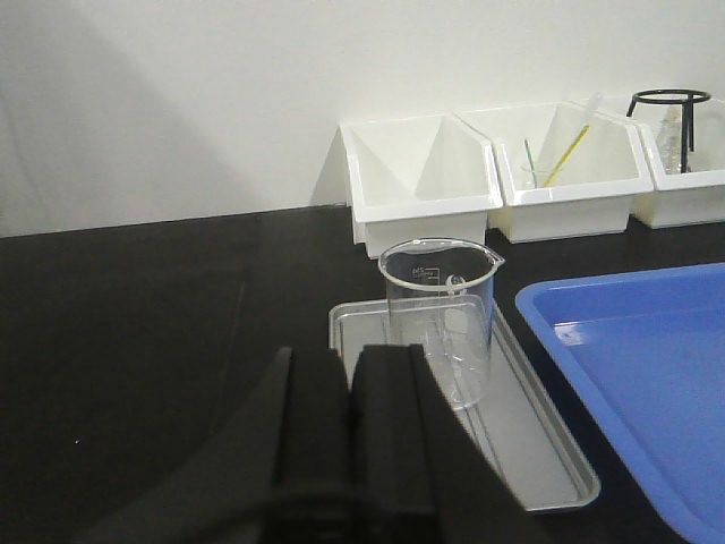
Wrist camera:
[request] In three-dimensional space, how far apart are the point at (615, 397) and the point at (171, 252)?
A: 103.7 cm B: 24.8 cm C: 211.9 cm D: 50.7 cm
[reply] D
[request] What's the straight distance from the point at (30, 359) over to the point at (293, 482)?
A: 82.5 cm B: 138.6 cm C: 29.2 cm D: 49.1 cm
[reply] D
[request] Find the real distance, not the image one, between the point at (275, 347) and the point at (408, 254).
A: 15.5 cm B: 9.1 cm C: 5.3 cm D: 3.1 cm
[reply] A
